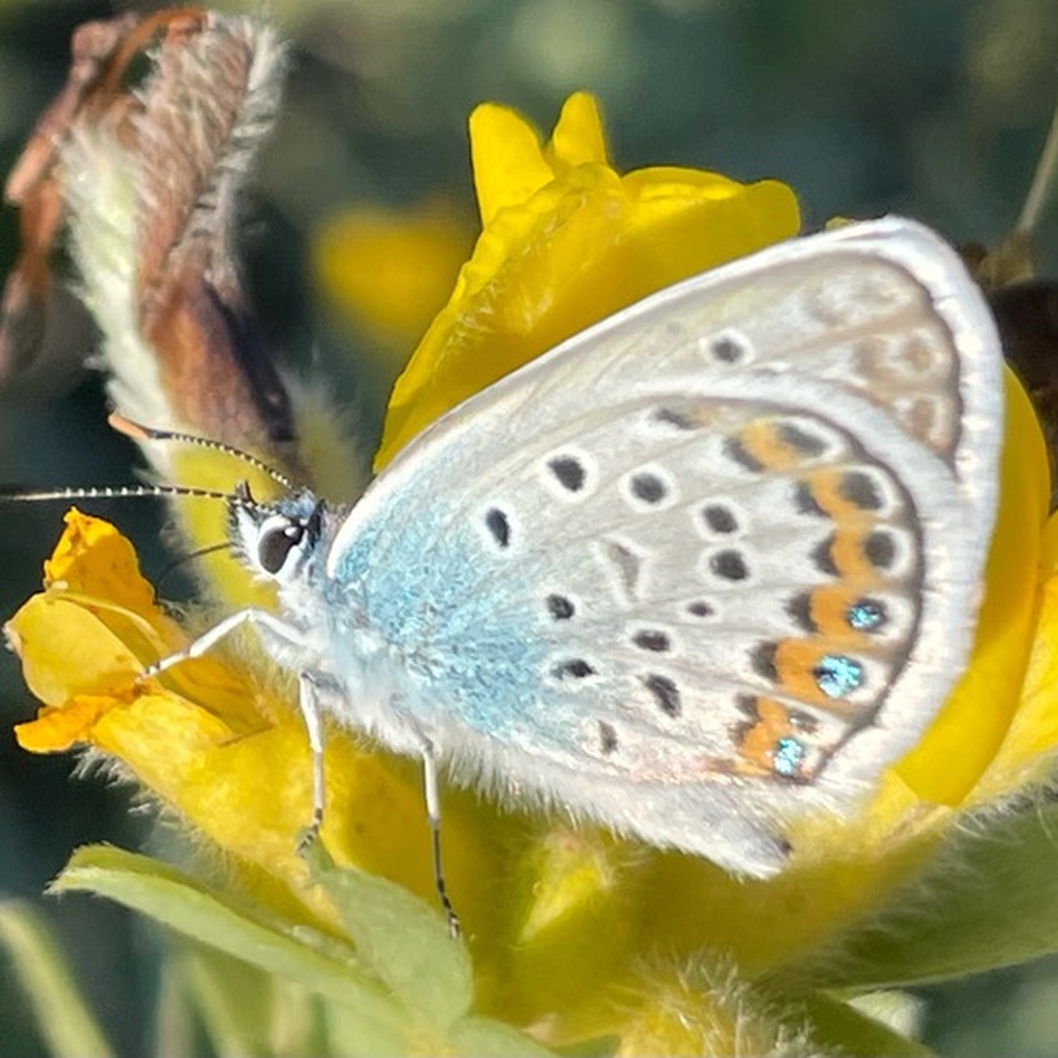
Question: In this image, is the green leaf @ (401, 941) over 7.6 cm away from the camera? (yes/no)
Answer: no

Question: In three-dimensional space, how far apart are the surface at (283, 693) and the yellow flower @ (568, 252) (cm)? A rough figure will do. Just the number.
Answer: 1

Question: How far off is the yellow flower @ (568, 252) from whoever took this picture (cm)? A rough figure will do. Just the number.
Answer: 6

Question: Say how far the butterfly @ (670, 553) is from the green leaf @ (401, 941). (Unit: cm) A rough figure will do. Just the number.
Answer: 1

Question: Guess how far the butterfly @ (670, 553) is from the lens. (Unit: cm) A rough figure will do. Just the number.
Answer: 6

